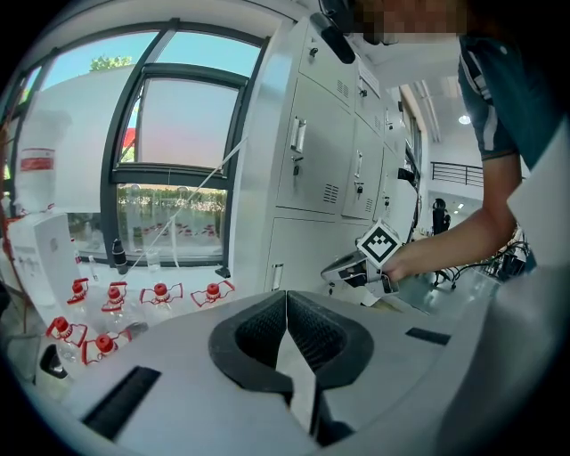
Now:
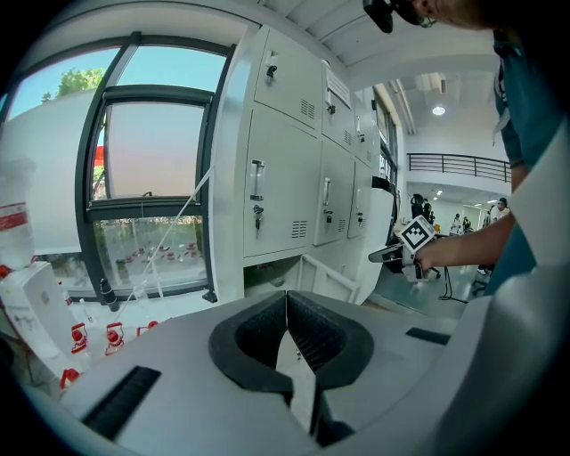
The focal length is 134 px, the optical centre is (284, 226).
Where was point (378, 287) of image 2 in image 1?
hidden
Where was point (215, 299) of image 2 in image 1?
[227, 275]
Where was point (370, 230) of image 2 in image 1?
[394, 220]
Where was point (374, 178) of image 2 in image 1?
[400, 170]
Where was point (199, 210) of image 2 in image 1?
[224, 184]
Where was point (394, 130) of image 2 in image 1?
[419, 136]
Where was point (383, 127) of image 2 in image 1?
[408, 132]
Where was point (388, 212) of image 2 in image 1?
[411, 209]
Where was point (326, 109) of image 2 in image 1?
[358, 92]
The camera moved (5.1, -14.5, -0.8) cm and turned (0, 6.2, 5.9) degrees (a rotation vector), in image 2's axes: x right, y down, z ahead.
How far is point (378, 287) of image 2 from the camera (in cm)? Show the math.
In image 1: hidden, so can't triangulate
Estimated depth ≈ 132.3 cm
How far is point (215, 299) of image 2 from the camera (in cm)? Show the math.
In image 1: (227, 275)
Lens distortion: too large to triangulate
Estimated depth ≈ 89.3 cm
